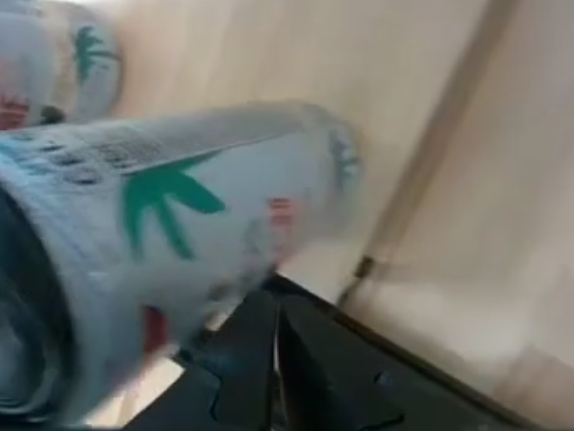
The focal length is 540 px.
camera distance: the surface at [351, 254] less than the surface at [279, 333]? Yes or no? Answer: No.
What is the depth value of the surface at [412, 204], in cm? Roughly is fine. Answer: 26
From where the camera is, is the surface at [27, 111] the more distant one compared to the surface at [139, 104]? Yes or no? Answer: No.
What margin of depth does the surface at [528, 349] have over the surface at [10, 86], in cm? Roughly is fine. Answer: 7
